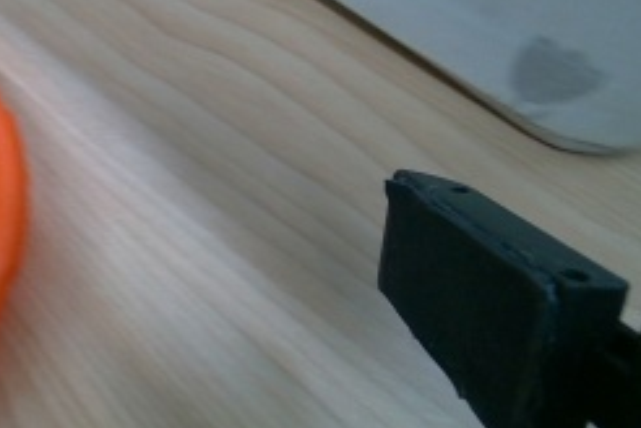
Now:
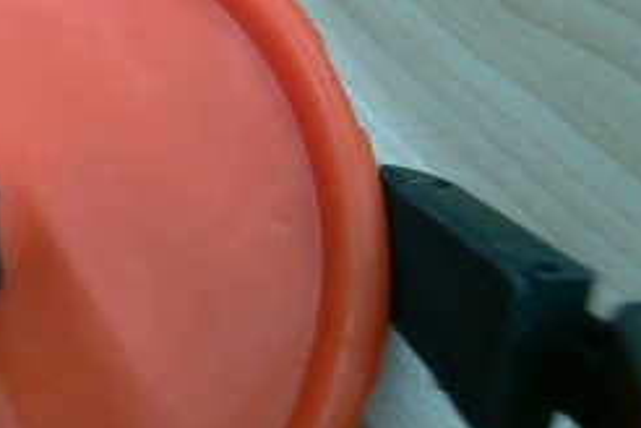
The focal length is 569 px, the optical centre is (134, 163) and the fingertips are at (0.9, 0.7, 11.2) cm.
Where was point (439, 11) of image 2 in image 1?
[113, 40]
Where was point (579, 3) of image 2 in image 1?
[209, 21]
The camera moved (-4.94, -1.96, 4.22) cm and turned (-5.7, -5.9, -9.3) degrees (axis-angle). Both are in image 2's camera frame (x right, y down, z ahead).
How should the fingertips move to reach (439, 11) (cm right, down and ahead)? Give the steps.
In image 1: (113, 40)
Lens distortion: small
With the camera's turn undone = (113, 40) rotated by (5.7, 5.9, 9.3) degrees = (197, -18)
Disparity in x = 197 − 439 = -242 px
Pixels from centre = 197 − 134 = 63 px
Depth = (focal length × move right − pixels from centre × move ahead) ÷ disparity = (569 × (-4.94) − 63 × 4.22) ÷ (-242) = (-2810.86 − 265.86) ÷ (-242) = -3076.72 ÷ (-242) = 12.7 cm
Right of the camera = (x − centre x) × depth ÷ focal length = (439 − 134) × 12.7 ÷ 569 = 6.8 cm
Down from the camera = (y − centre y) × depth ÷ focal length = (11 − 163) × 12.7 ÷ 569 = -3.4 cm
Offset = (right, down, depth) − fingertips = (6.8, -3.4, 12.7) − (0.9, 0.7, 11.2) = (5.9, -4.1, 1.5) cm
Between the fingers? no
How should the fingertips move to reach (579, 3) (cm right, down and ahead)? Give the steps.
In image 1: (209, 21)
Lens distortion: small
With the camera's turn undone = (209, 21) rotated by (5.7, 5.9, 9.3) degrees = (301, -25)
Disparity in x = 301 − 579 = -278 px
Pixels from centre = 301 − 134 = 167 px
Depth = (focal length × move right − pixels from centre × move ahead) ÷ disparity = (569 × (-4.94) − 167 × 4.22) ÷ (-278) = (-2810.86 − 704.74) ÷ (-278) = -3515.6 ÷ (-278) = 12.6 cm
Right of the camera ≈ 10.0 cm
Down from the camera ≈ -3.6 cm
Offset = (right, down, depth) − fingertips = (10.0, -3.6, 12.6) − (0.9, 0.7, 11.2) = (9.1, -4.3, 1.4) cm
Between the fingers? no
